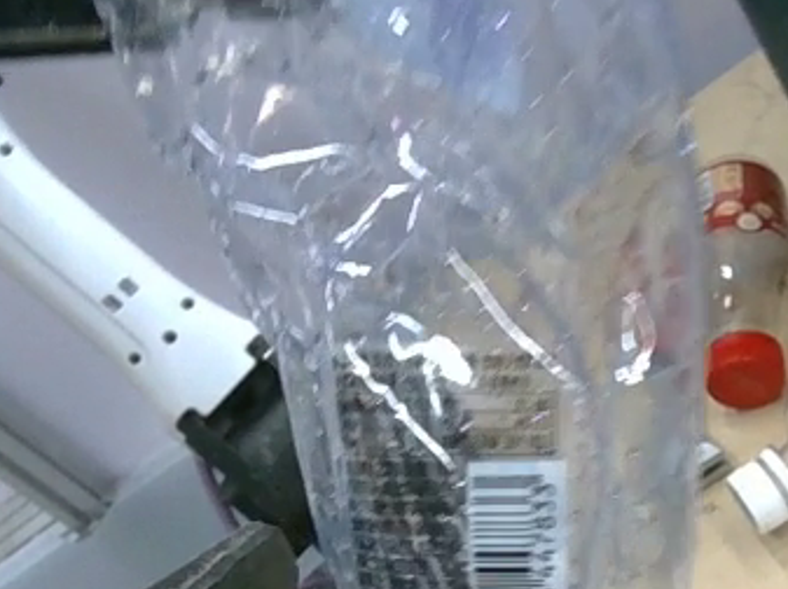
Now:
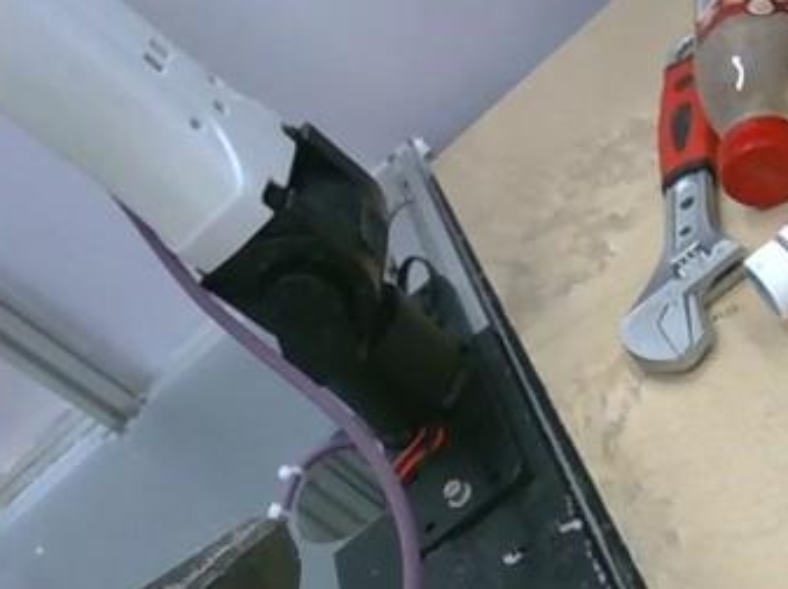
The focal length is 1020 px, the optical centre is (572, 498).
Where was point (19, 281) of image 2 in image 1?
out of view
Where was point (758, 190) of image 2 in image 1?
[739, 395]
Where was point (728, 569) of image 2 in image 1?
out of view
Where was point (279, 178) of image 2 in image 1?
moved
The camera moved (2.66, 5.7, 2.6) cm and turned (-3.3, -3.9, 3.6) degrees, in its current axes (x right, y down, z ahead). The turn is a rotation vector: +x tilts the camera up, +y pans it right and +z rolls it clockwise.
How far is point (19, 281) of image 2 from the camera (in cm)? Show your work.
In image 1: out of view, so can't triangulate
Depth by eye ≈ 73.7 cm
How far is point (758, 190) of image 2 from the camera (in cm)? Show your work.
In image 1: (739, 395)
Lens distortion: small
Without the rotation = (739, 395) rotated by (3.3, 3.9, -3.6) degrees = (804, 321)
Shift in y = 321 - 190 = 131 px
Pixels from centre = 321 - 498 = -177 px
Depth = (focal length × move down - pixels from centre × move ahead) / shift = (1020 × 5.7 - (-177) × 2.6) / 131 = (5814 - (-460.2)) / 131 = 6274.2 / 131 = 47.9 cm
